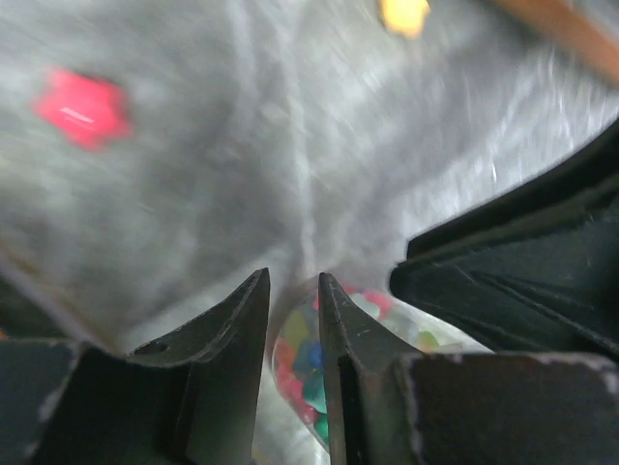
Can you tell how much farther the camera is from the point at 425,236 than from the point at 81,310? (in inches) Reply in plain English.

About 1.1 inches further away.

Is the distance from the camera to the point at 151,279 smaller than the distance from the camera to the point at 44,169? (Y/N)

N.

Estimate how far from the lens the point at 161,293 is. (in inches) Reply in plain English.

The point at 161,293 sits about 6.1 inches away.

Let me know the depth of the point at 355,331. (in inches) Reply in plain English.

Depth: 3.4 inches.

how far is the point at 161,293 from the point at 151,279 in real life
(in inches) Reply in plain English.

My estimate is 0.3 inches.

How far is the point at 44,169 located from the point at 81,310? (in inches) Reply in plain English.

2.1 inches

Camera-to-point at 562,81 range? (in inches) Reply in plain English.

About 11.1 inches.

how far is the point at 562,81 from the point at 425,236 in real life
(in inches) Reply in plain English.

roughly 8.4 inches

